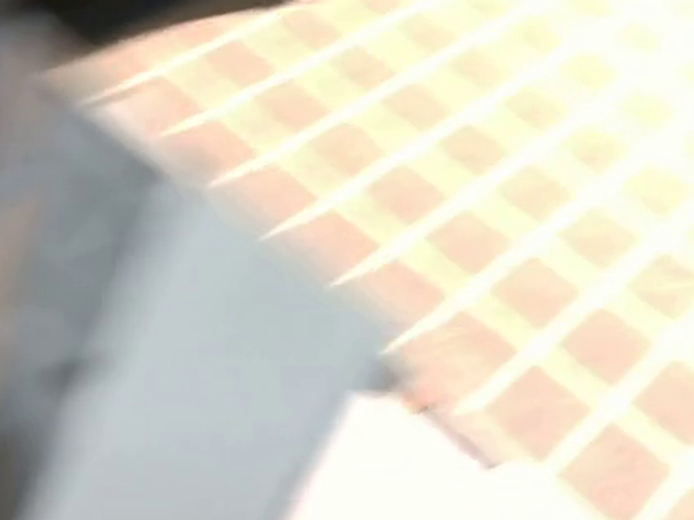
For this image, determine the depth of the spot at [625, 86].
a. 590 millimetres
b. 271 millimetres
a
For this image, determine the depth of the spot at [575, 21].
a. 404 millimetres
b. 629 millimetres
b
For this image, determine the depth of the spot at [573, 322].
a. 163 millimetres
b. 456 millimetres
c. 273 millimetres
b
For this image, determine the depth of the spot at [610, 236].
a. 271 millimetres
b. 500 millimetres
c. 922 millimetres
b
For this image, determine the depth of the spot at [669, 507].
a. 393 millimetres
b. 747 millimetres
a
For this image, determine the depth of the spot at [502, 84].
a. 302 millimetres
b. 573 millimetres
b
